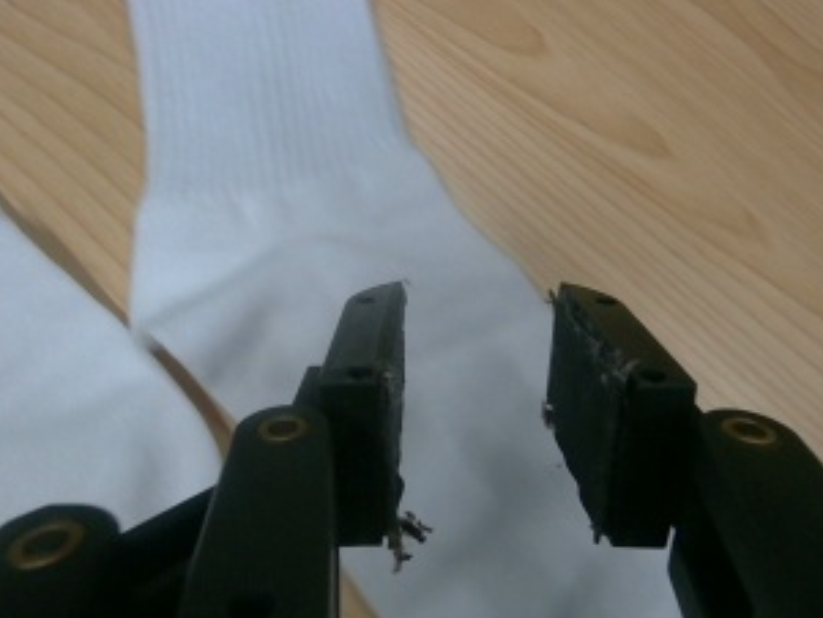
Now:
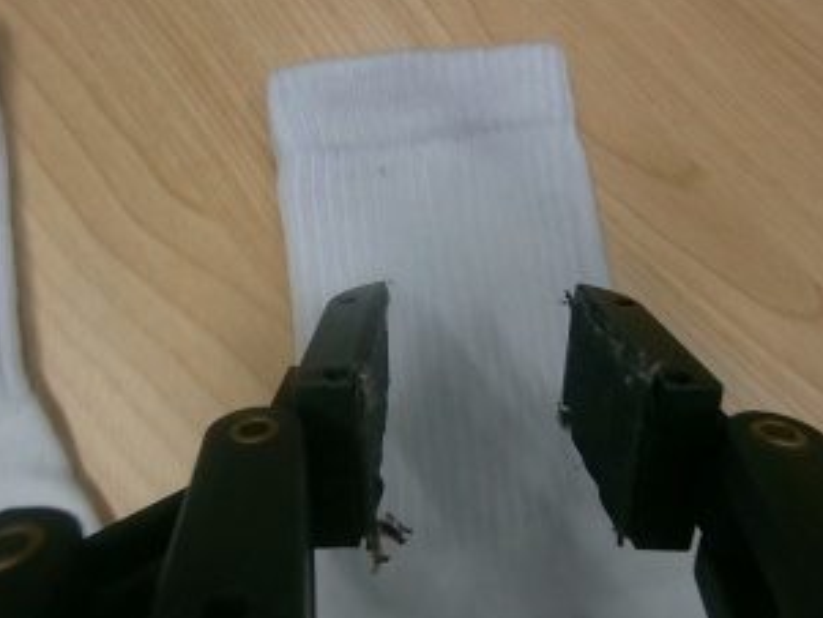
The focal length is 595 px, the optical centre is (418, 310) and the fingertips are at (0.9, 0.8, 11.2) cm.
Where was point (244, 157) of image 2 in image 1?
out of view
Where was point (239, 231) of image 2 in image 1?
[93, 6]
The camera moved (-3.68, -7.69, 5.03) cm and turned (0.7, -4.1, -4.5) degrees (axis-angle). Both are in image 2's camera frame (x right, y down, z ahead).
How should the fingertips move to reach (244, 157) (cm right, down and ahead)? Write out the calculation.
Same point in image 1: out of view, so can't triangulate
Depth by eye ≈ 13.8 cm
Right of the camera = (x - centre x) × depth / focal length = (244 - 418) × 13.8 / 595 = -4.0 cm
Down from the camera = (y - centre y) × depth / focal length = (157 - 310) × 13.8 / 595 = -3.5 cm
Offset = (right, down, depth) - fingertips = (-4.0, -3.5, 13.8) - (0.9, 0.8, 11.2) = (-4.9, -4.3, 2.6) cm
Would closing now pinch that exact spot? no
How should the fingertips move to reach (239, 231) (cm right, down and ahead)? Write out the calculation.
Same point in image 1: (93, 6)
Lens distortion: small
Without the rotation = (93, 6) rotated by (-0.7, 4.1, 4.5) degrees = (171, 3)
Shift in y = 3 - 231 = -228 px
Pixels from centre = 3 - 310 = -307 px
Depth = (focal length × move down - pixels from centre × move ahead) / shift = (595 × (-7.69) - (-307) × 5.03) / (-228) = (-4575.55 - (-1544.21)) / (-228) = -3031.34 / (-228) = 13.3 cm
Right of the camera = (x - centre x) × depth / focal length = (239 - 418) × 13.3 / 595 = -4.0 cm
Down from the camera = (y - centre y) × depth / focal length = (231 - 310) × 13.3 / 595 = -1.8 cm
Offset = (right, down, depth) - fingertips = (-4.0, -1.8, 13.3) - (0.9, 0.8, 11.2) = (-4.9, -2.6, 2.1) cm
Would closing now pinch that exact spot? no
